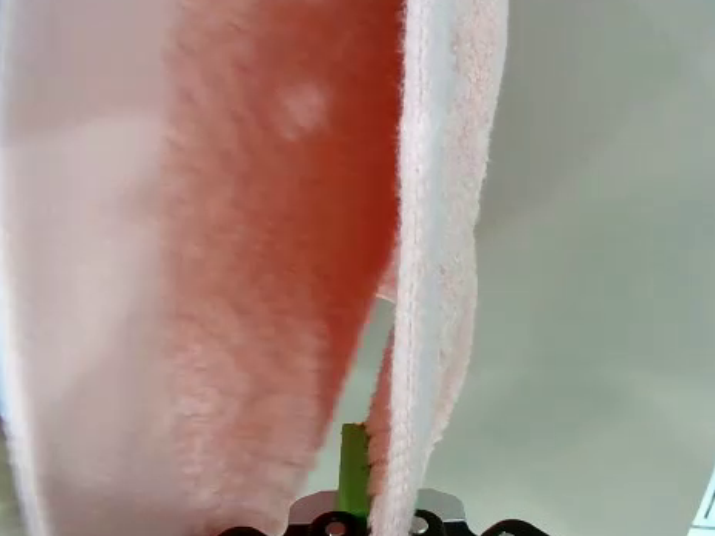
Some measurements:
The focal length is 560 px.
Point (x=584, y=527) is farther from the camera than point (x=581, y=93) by 3in.
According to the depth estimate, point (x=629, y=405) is 18in from the camera.
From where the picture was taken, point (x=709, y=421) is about 17in away.
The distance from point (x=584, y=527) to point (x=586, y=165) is 14in.
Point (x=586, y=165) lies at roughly 17in from the camera.
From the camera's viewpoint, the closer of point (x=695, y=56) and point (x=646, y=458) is point (x=695, y=56).
